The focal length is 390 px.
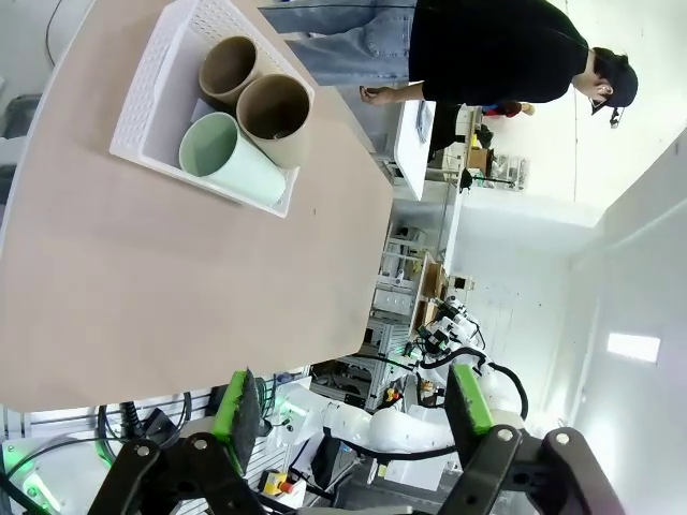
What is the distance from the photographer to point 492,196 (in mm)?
4605

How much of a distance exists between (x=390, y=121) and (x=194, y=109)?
3.874 ft

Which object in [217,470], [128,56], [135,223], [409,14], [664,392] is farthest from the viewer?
[664,392]

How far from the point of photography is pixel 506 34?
897mm

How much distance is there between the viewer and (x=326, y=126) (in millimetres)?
773

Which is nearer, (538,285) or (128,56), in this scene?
(128,56)

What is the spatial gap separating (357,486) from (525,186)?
4.137m

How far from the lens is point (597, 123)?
4139 millimetres

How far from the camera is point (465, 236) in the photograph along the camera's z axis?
16.766 ft

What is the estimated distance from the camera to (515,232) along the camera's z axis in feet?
15.718

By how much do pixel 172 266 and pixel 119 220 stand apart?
106 millimetres

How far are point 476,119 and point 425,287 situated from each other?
269.5 cm

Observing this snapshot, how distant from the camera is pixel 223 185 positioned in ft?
1.460

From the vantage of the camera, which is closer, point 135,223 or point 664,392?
point 135,223

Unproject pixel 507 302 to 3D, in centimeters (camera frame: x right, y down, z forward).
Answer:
(221.5, 52.5, 491.8)

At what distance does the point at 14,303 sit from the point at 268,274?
44.9cm

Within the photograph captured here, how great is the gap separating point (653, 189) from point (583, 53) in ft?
8.245

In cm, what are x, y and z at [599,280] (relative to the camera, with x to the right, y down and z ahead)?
(282.6, 19.2, 364.1)

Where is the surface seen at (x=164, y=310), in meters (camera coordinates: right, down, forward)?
(-0.230, 0.061, 0.465)

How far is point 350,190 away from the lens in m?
0.949

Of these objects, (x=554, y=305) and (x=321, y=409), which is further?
(x=554, y=305)

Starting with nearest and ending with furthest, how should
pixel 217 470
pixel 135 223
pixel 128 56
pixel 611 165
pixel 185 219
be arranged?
pixel 217 470 → pixel 128 56 → pixel 135 223 → pixel 185 219 → pixel 611 165

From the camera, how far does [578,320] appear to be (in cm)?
411.3
